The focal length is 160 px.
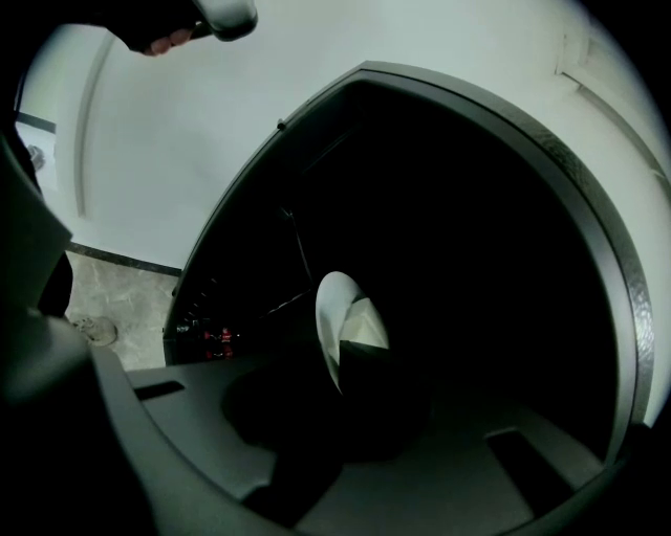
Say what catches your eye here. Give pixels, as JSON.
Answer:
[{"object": "plate", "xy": [336, 309]}]

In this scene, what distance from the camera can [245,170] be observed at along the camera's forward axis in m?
0.138

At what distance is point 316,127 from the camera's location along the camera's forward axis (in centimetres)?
11.4

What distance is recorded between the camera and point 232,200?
0.154 metres
